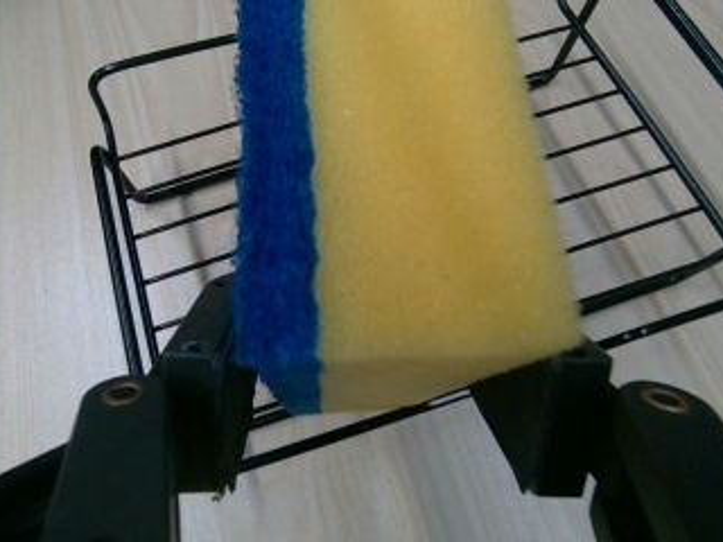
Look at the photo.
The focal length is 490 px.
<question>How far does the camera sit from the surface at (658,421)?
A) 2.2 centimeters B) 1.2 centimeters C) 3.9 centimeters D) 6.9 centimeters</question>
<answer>D</answer>
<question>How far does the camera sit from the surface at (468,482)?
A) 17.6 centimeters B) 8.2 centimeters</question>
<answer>A</answer>
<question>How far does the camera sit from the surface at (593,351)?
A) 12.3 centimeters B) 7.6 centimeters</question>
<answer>B</answer>
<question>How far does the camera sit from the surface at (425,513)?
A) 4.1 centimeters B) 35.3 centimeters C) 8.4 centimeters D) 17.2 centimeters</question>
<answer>D</answer>
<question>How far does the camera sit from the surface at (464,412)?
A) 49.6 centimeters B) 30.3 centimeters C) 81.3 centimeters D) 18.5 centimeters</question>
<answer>D</answer>
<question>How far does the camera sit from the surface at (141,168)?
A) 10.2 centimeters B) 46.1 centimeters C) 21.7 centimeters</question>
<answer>C</answer>
